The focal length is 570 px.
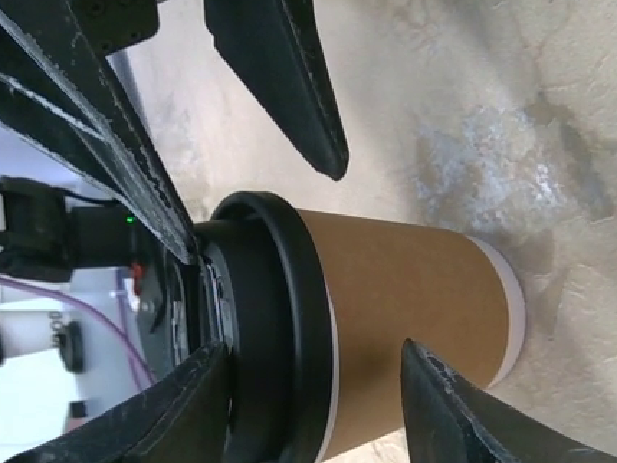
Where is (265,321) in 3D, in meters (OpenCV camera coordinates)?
(-0.010, 0.022, 0.137)

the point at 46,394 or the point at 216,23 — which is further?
the point at 46,394

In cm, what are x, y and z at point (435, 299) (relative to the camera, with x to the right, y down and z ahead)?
(3.7, 2.0, 16.5)

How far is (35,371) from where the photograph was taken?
3.355 feet

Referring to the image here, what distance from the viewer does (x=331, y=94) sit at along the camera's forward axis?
0.161 metres

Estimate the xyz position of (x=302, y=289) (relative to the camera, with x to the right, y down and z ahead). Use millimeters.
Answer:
(-1, 14, 137)

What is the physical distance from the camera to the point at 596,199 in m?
0.172

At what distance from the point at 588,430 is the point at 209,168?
337 millimetres

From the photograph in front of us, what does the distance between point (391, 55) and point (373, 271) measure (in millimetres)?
132

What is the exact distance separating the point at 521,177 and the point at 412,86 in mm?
70

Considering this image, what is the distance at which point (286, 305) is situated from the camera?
14.0 cm

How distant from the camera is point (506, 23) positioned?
0.658 feet

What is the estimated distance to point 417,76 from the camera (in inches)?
9.44

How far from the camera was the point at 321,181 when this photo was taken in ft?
1.003

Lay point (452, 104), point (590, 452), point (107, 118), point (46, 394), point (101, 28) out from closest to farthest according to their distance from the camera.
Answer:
point (590, 452) < point (107, 118) < point (101, 28) < point (452, 104) < point (46, 394)

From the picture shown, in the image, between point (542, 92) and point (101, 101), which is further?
point (542, 92)

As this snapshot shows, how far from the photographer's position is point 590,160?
0.569 ft

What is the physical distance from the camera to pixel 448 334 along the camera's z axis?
16.6cm

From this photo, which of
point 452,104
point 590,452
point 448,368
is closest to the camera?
point 590,452

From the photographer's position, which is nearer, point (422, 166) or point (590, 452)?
point (590, 452)

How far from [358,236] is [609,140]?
0.264ft

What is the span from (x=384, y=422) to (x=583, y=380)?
70 millimetres

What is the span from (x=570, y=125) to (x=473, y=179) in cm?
4.2
